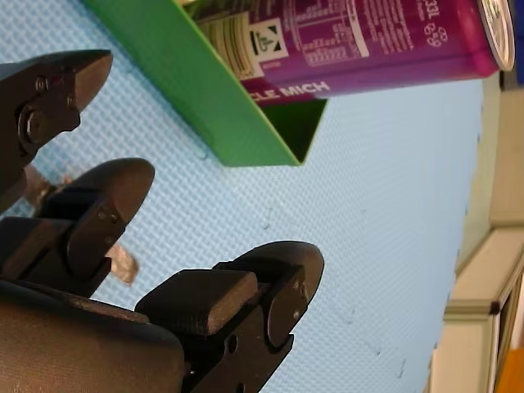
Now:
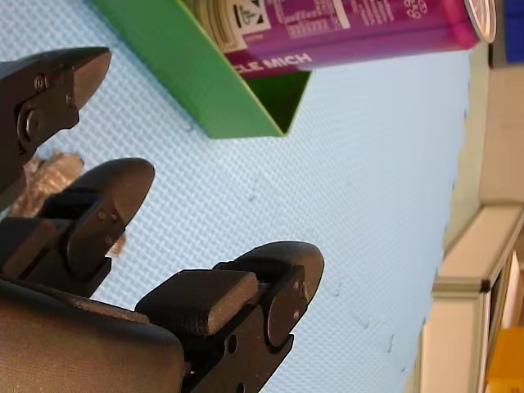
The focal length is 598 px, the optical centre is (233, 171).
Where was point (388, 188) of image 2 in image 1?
[402, 215]
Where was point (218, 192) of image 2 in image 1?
[232, 221]
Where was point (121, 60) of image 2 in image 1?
[135, 87]
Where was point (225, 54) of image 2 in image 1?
[241, 81]
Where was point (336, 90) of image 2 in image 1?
[352, 116]
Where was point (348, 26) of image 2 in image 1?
[367, 54]
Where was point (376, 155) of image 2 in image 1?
[390, 182]
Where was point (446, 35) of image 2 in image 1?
[465, 64]
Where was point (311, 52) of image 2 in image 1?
[329, 81]
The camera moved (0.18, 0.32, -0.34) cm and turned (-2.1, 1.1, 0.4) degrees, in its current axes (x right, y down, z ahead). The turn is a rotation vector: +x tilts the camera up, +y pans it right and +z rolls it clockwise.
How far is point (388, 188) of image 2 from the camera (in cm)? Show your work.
Same point in image 1: (402, 215)
Lens distortion: too large to triangulate
Depth ≈ 41.1 cm
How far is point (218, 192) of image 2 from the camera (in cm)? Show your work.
Same point in image 1: (232, 221)
Lens distortion: small
With the camera's turn undone = (232, 221) rotated by (2.1, -1.1, -0.4) degrees = (221, 199)
Disparity in y = 199 − 192 = 7 px, too small to triangulate
Depth ≈ 28.1 cm
